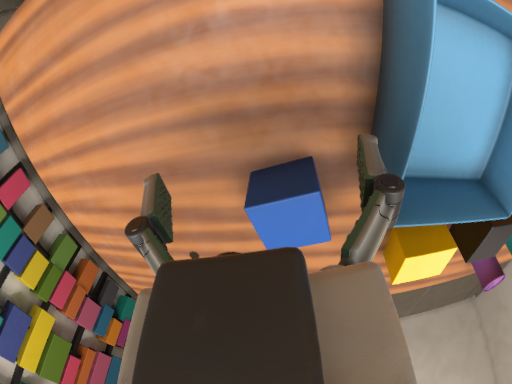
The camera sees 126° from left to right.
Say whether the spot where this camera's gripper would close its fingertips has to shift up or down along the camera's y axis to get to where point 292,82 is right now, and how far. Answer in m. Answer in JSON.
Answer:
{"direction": "up", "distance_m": 0.080}

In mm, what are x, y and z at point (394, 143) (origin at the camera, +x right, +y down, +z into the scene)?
(109, -38, 158)

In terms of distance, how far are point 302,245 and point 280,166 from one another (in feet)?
0.281

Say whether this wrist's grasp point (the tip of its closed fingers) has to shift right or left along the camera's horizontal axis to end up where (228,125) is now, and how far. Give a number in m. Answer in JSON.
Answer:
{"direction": "left", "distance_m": 0.028}

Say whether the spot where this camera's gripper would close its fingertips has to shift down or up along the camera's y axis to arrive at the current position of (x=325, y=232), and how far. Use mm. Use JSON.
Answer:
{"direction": "down", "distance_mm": 57}

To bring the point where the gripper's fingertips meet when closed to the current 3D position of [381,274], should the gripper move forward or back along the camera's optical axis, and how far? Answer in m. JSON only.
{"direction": "back", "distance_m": 0.103}

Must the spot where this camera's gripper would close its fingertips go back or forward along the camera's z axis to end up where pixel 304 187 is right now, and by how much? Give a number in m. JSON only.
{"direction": "forward", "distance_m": 0.043}

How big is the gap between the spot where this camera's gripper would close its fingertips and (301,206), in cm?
6.6

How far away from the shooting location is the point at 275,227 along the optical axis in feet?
0.725

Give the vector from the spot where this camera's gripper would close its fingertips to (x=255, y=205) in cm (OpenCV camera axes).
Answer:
(-0.2, 2.9, 4.9)

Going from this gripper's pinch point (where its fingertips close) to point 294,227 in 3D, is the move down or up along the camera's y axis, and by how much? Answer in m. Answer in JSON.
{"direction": "down", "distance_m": 0.051}

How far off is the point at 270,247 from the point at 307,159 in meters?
0.099

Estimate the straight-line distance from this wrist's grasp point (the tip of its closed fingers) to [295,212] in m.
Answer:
0.070

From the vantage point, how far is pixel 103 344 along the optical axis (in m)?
1.895

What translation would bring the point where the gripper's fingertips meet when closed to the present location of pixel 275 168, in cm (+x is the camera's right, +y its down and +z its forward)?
(1.9, -0.7, 8.3)

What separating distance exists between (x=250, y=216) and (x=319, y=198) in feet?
0.213

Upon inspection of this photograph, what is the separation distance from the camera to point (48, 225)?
143.8 cm

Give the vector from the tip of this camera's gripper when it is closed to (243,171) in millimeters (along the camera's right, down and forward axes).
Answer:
(-15, -5, 99)

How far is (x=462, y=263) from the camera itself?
1.156 ft

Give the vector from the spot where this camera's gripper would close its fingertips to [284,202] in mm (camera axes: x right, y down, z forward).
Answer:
(23, 26, 43)
